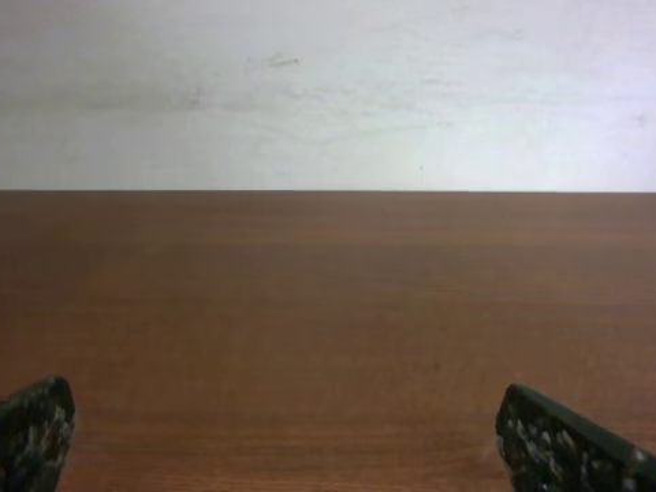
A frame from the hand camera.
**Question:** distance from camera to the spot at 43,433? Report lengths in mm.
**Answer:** 79

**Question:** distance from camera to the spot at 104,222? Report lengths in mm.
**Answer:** 539

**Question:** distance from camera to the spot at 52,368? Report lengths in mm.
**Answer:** 326

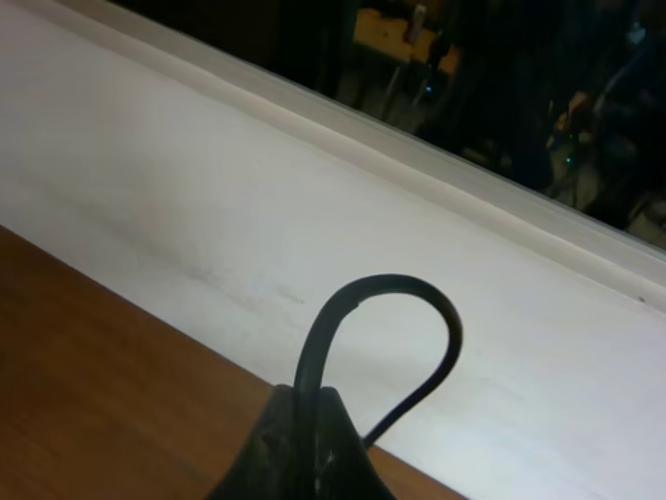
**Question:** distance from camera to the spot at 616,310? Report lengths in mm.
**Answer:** 401

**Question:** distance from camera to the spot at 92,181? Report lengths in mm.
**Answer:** 572

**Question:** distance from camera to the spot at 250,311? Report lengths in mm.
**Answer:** 582

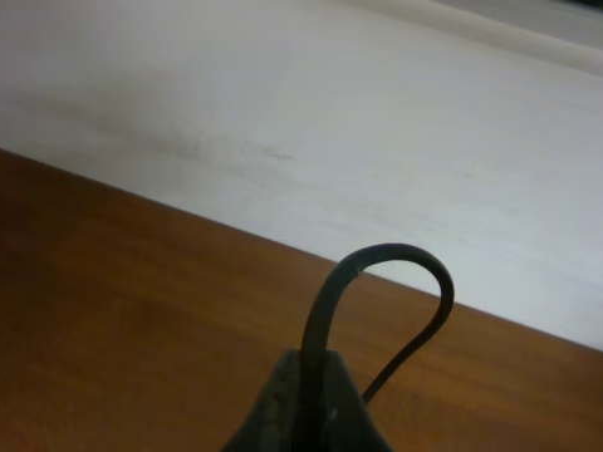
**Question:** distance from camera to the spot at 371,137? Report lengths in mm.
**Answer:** 435

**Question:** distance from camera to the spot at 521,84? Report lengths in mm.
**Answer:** 343

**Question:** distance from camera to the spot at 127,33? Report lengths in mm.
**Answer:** 441

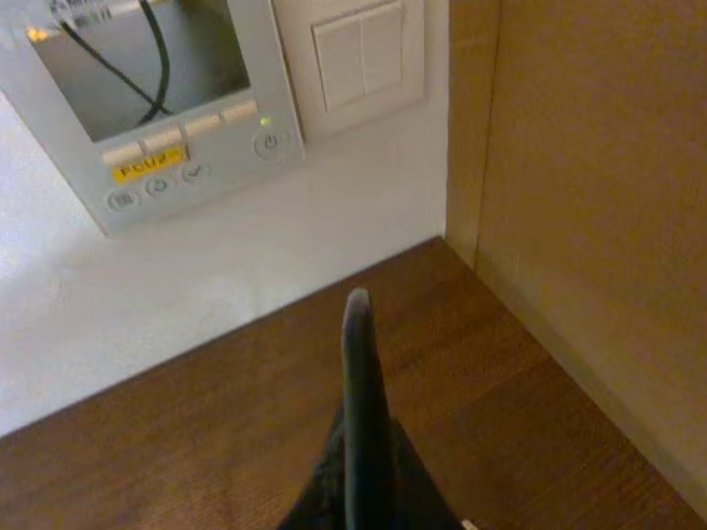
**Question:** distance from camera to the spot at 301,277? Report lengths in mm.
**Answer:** 399

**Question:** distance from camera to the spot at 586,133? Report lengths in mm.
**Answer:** 243

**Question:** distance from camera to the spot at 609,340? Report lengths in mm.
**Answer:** 288

